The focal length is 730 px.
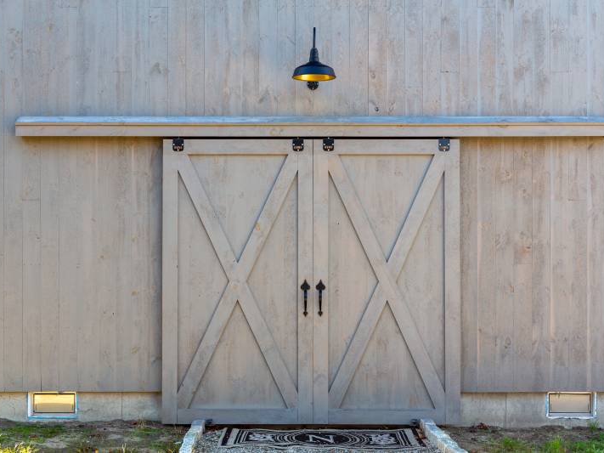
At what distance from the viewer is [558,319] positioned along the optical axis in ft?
23.4

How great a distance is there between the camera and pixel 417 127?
7064mm

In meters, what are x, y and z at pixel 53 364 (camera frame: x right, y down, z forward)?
(-2.43, 1.34, 7.17)

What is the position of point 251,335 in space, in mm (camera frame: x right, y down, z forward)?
(-489, 1061, 7134)

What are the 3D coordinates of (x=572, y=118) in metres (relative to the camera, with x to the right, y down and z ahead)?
(2.62, -1.05, 7.05)

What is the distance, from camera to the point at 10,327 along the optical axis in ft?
23.5

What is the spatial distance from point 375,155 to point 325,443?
2.76 meters

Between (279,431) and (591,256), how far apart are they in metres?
3.49

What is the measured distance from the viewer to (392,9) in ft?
23.5

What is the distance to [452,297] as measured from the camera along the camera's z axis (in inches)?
279

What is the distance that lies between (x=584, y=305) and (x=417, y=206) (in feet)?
6.27

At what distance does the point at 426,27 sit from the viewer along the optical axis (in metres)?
7.16

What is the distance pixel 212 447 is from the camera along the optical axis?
637 cm

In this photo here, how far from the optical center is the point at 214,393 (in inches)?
280

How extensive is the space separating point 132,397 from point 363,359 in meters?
2.30

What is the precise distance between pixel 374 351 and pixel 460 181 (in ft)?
6.15

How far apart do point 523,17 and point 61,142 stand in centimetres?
470

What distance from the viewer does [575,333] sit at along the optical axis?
23.4ft
